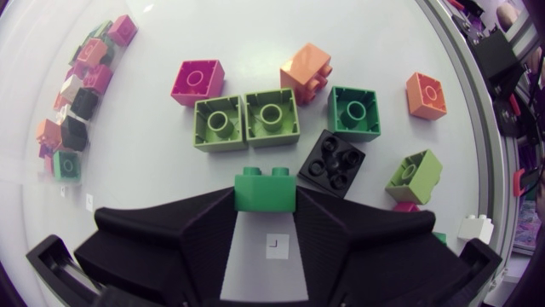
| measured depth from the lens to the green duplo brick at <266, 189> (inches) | 4 |
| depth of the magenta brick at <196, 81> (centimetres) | 14 |
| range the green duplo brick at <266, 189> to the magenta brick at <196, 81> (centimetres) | 10 |
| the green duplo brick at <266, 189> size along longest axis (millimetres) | 31 |
